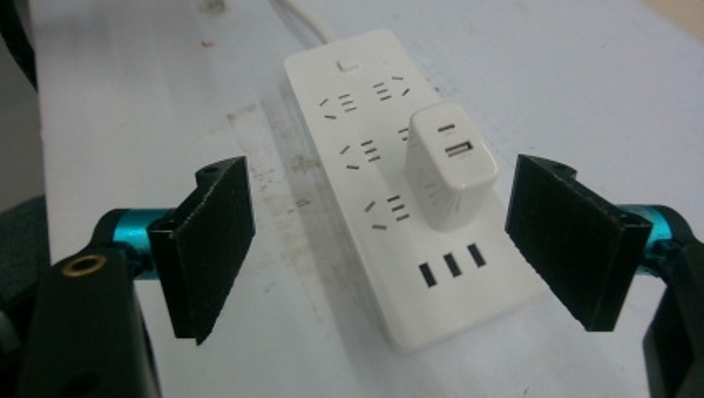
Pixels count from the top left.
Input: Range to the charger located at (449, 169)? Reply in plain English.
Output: Approximately 16.5 cm.
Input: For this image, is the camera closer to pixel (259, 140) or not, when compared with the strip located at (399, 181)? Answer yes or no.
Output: no
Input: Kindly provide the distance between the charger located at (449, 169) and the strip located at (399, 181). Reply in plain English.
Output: Estimated: 4.9 cm.
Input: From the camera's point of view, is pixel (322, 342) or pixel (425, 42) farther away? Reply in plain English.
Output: Pixel (425, 42) is more distant.
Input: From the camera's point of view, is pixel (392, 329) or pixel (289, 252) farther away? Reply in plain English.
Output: Looks like pixel (289, 252).
